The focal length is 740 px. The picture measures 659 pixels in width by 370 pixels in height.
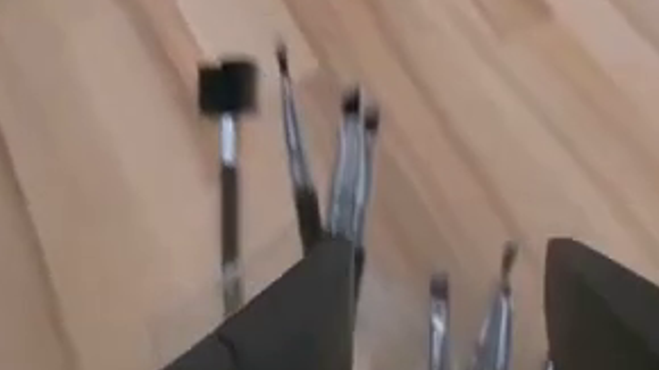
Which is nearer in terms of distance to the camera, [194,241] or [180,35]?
[194,241]

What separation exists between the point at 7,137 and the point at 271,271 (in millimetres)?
137

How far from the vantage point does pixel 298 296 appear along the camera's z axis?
0.084 meters

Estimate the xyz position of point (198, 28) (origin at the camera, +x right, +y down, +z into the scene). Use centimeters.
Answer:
(-5.8, -7.1, 33.3)

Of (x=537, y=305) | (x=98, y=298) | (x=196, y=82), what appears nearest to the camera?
(x=537, y=305)

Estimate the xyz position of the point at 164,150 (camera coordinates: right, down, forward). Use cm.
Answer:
(-6.8, -1.5, 31.2)

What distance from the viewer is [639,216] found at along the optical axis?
26.3 centimetres

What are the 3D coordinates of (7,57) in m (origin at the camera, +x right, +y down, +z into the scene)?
(-0.147, -0.059, 0.346)

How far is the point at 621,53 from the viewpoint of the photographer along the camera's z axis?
0.953ft

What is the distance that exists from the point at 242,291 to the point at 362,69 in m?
0.104

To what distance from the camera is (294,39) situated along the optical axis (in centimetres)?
32.2

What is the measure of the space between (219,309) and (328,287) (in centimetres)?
20.0

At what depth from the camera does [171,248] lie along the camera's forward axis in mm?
293

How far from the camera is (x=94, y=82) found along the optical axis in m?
0.332

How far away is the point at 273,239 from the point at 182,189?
0.148 feet

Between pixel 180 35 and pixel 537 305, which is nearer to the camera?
pixel 537 305

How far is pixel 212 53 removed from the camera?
12.87 inches

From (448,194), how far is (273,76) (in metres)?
0.093

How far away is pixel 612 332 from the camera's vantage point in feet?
0.269

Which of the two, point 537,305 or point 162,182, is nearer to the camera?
point 537,305

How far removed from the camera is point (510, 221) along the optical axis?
272 millimetres

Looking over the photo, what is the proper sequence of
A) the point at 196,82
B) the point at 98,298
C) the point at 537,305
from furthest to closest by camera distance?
the point at 196,82 > the point at 98,298 > the point at 537,305
